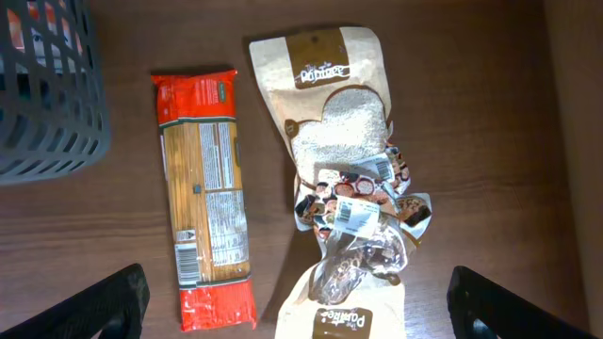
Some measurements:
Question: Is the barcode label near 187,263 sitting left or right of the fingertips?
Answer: Left.

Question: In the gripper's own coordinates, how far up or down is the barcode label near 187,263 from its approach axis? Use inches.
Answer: Down: 6.3 inches.

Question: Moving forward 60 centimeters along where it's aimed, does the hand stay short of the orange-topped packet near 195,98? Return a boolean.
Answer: False

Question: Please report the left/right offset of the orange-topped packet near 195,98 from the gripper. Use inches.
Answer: Left: 4.6 inches.

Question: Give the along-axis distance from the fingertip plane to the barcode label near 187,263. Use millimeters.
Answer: 185 millimeters.

